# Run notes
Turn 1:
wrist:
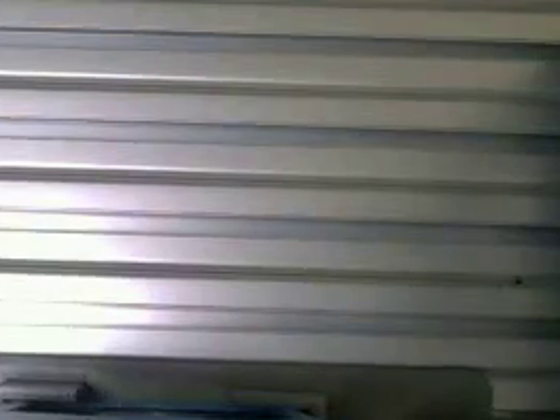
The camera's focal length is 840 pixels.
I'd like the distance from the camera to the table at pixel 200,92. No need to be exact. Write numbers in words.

Fourteen inches

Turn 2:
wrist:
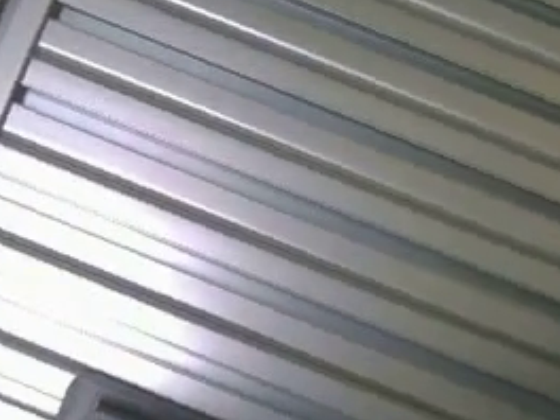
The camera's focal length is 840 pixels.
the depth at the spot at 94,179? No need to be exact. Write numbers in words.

Fourteen inches

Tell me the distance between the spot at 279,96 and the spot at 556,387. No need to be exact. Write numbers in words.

Seven inches

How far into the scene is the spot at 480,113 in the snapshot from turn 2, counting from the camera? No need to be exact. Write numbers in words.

Fifteen inches

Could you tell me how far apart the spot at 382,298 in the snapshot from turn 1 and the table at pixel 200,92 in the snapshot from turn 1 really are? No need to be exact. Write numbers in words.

Five inches

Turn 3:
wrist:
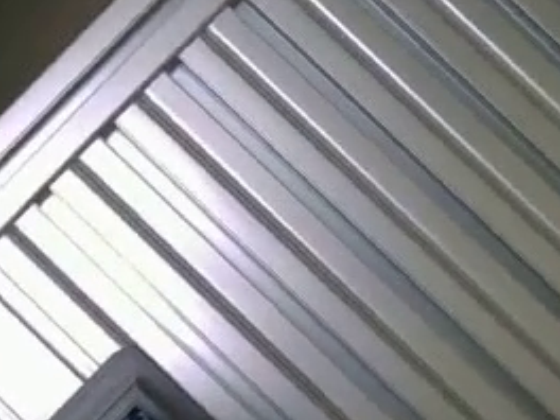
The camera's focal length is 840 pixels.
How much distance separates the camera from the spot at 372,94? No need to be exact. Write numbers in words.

Fifteen inches

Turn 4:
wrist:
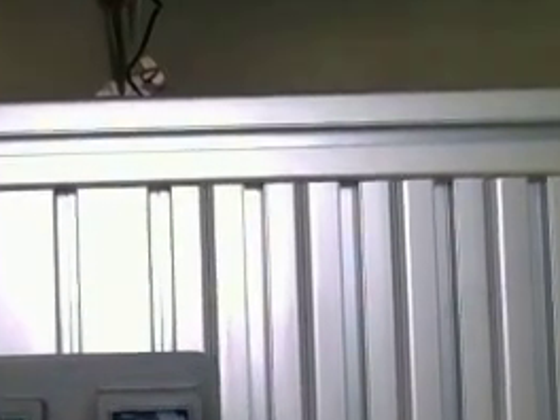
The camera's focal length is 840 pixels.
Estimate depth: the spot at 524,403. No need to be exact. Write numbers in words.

Fourteen inches

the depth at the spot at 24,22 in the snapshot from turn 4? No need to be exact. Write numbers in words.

Forty-seven inches

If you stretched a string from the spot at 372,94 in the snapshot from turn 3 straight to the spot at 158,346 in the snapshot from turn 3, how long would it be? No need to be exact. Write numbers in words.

Six inches

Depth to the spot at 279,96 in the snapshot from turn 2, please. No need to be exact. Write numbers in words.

Fifteen inches

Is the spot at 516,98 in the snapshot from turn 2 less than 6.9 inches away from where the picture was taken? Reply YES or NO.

NO

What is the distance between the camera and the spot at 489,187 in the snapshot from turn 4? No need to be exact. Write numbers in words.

Fifteen inches

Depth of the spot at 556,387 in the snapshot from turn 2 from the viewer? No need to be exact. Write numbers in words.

Fifteen inches

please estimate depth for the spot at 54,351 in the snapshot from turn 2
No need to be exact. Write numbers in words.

Thirteen inches

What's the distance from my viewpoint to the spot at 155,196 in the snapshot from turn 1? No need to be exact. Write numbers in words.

Fourteen inches

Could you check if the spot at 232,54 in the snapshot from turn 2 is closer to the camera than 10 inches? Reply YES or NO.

NO

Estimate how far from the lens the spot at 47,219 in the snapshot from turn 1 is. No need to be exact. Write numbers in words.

Fourteen inches

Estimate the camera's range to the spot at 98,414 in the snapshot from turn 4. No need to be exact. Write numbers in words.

Thirteen inches

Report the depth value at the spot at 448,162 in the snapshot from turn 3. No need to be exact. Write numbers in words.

Fifteen inches

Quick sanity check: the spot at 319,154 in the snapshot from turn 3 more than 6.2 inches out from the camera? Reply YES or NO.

YES

